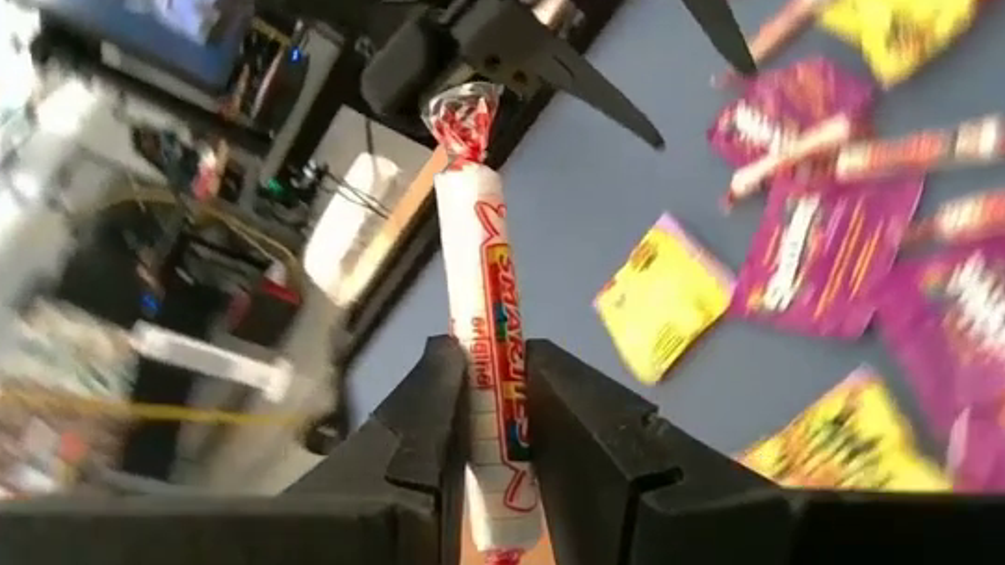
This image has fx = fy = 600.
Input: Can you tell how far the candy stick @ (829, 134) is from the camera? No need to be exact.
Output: 30 centimeters
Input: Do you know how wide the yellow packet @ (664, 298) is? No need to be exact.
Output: 8 centimeters
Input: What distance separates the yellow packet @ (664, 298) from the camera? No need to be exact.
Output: 35 centimeters
